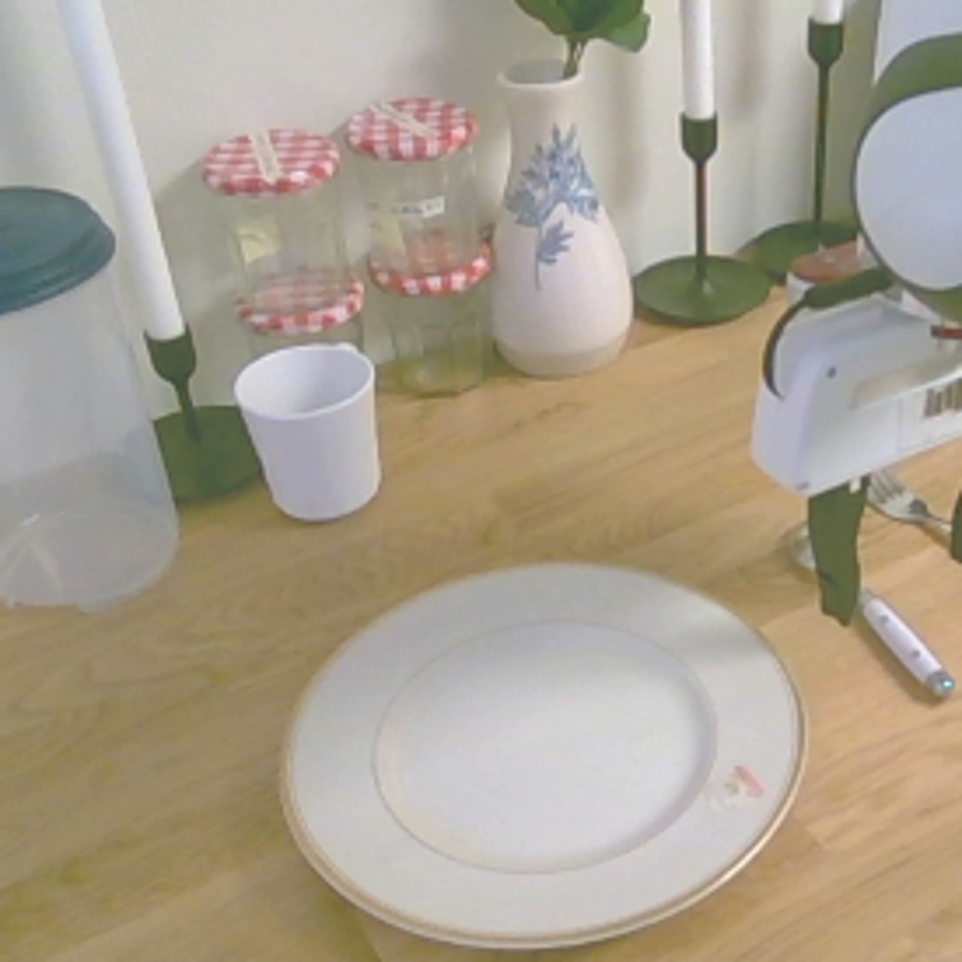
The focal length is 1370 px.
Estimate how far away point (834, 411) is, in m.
0.601
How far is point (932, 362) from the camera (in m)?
0.626
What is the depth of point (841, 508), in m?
0.650
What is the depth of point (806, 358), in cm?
58.5
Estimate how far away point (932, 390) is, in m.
0.632
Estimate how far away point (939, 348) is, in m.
0.620
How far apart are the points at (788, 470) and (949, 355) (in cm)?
9.6
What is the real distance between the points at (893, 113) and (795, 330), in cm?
14.3
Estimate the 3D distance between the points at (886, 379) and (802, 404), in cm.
4.9
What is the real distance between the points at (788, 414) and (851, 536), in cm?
9.4
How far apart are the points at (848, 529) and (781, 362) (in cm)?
10.9
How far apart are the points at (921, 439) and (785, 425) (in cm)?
8.2
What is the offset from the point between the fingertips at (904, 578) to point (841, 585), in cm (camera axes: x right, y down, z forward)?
-3.8, 0.2, -3.8
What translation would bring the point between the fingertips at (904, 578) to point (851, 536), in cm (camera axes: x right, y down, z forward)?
-3.6, -2.3, -6.2
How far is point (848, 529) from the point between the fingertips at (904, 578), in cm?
8.1
